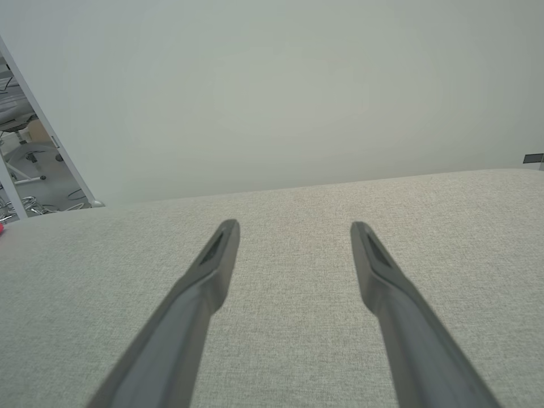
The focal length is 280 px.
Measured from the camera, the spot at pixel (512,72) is 460 millimetres away.
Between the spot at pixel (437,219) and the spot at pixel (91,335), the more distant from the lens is the spot at pixel (437,219).
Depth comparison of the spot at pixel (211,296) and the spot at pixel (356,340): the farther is the spot at pixel (356,340).
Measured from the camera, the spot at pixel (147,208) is 485 millimetres away.
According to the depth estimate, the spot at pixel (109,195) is 845 millimetres from the camera.
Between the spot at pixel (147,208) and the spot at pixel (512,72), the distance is 686 millimetres.
